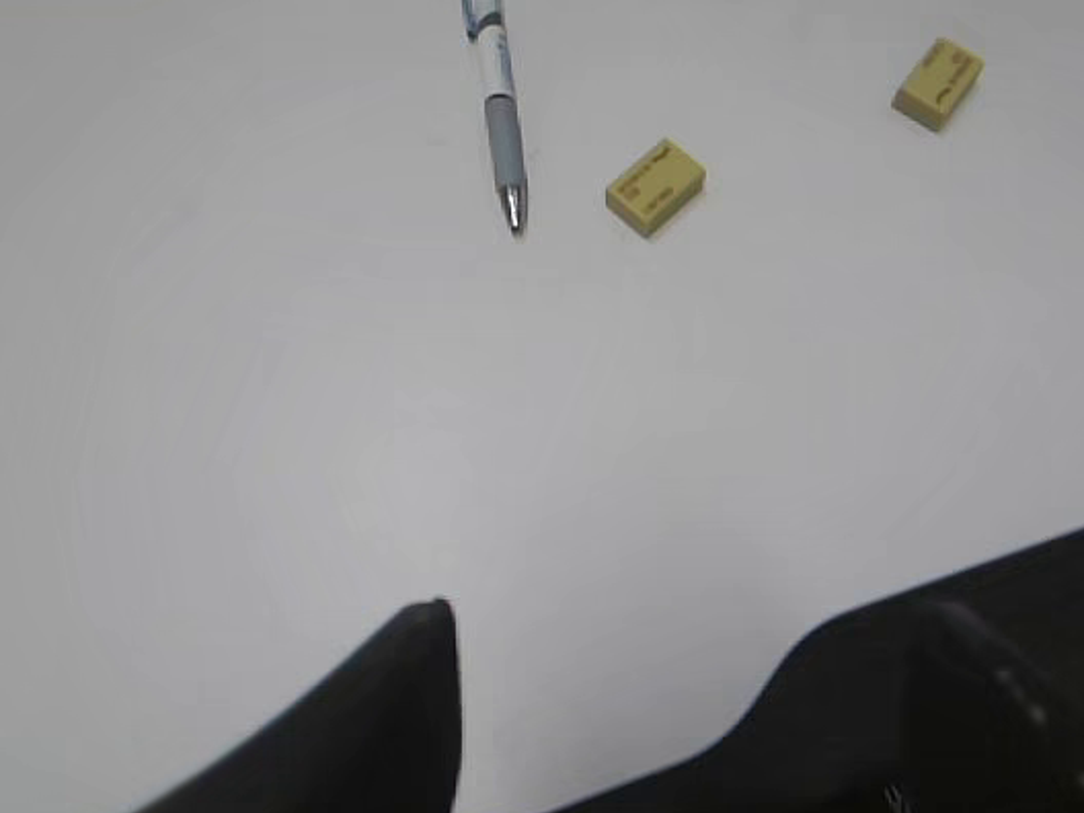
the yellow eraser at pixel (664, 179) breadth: 0.022 metres
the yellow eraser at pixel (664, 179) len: 0.033 metres
